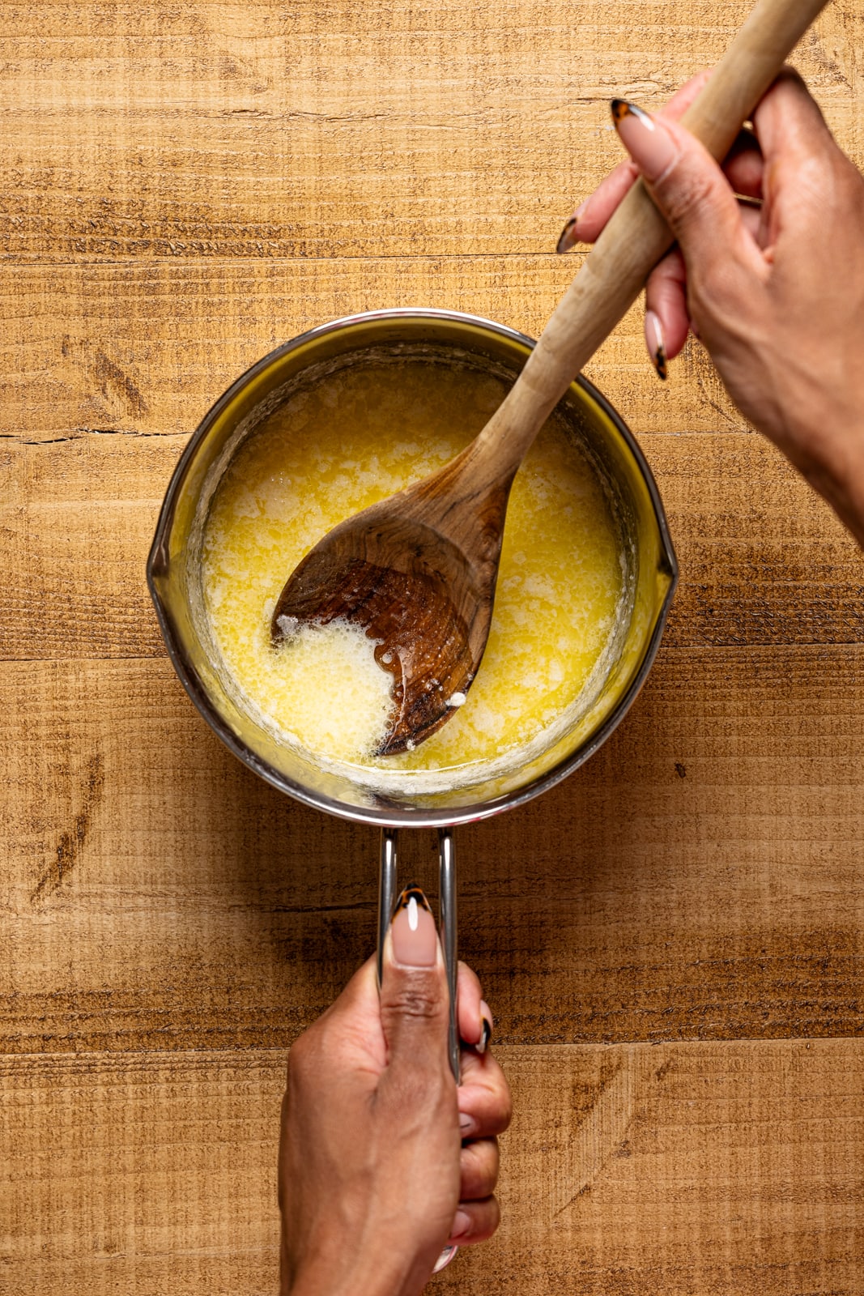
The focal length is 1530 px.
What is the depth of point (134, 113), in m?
0.525
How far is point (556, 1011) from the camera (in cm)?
53.3
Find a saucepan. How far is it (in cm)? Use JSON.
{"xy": [298, 766], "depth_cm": 48.3}
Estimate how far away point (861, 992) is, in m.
0.539
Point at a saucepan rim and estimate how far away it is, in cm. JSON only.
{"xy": [391, 809], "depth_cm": 47.2}
